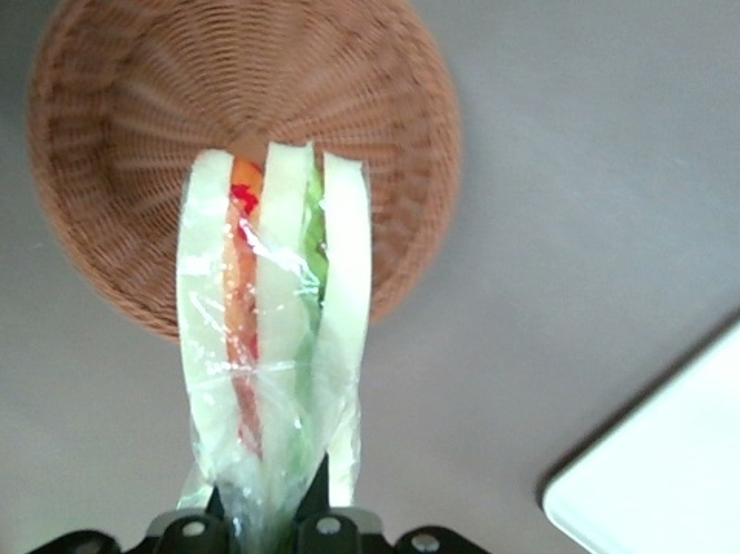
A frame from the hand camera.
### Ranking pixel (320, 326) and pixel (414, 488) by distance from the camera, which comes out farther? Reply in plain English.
pixel (414, 488)

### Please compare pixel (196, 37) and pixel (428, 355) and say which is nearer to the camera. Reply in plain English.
Pixel (196, 37) is closer to the camera.

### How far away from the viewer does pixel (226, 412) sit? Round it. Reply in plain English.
It's 5 in away.

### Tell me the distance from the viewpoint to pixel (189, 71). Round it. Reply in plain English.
I'd estimate 17 in.

